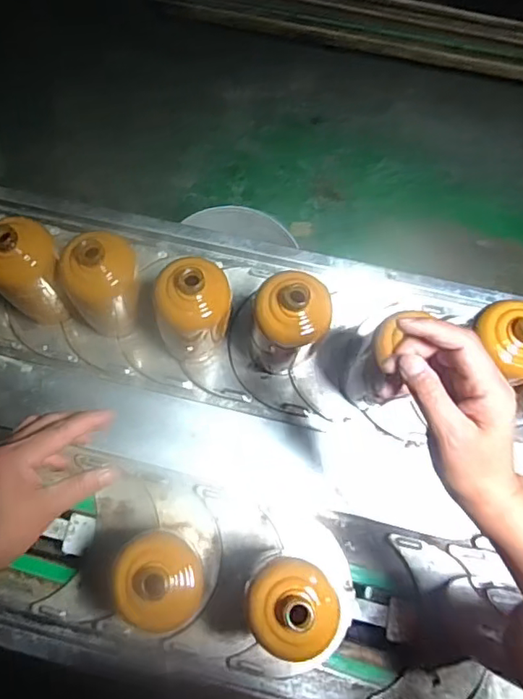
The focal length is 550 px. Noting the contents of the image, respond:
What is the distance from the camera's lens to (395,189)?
5.096 feet

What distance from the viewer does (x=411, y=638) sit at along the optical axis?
0.652m

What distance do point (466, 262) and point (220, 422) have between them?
1.125 m

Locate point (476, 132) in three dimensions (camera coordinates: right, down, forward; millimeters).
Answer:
(595, -614, 1598)

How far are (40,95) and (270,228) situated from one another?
0.963m

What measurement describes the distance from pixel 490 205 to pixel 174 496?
1.409 m

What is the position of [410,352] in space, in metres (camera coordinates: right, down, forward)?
(0.100, 0.001, 0.395)

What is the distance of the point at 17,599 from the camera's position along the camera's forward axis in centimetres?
61.7

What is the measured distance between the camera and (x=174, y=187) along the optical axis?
1.503 metres

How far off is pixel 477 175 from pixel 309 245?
545 mm

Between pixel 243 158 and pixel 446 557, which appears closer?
pixel 446 557

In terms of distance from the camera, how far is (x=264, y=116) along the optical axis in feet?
5.647

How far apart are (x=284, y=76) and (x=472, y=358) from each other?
153.5cm

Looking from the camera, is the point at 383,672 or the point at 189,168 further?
the point at 189,168

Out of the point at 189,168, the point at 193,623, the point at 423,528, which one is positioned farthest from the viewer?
the point at 189,168

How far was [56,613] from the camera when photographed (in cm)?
61.2

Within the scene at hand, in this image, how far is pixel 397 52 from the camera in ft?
5.188

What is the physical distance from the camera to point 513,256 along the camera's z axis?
5.007 ft

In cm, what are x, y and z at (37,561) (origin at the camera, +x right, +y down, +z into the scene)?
(-26.0, 24.3, 62.5)

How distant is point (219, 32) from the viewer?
5.213 ft

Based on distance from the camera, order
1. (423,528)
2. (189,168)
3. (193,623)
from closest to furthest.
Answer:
1. (193,623)
2. (423,528)
3. (189,168)

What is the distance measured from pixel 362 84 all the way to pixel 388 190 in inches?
14.88
